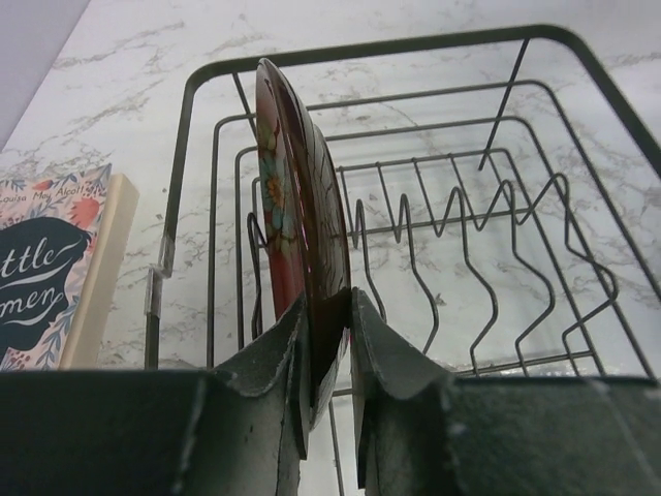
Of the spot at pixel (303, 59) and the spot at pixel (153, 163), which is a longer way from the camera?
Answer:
Of the spot at pixel (303, 59) and the spot at pixel (153, 163), the more remote from the camera is the spot at pixel (153, 163).
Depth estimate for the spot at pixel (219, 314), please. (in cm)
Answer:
From the lens, the spot at pixel (219, 314) is about 29.4 centimeters away.
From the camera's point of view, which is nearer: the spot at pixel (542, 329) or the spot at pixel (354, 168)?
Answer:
In the comparison between the spot at pixel (542, 329) and the spot at pixel (354, 168), the closer to the camera is the spot at pixel (542, 329).
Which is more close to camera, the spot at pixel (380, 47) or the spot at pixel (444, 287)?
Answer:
Depth-wise, of the spot at pixel (380, 47) and the spot at pixel (444, 287), the nearer is the spot at pixel (380, 47).
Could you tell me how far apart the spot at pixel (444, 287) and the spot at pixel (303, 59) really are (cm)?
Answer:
Measured point to point, the spot at pixel (444, 287) and the spot at pixel (303, 59) are 18.5 centimeters apart.
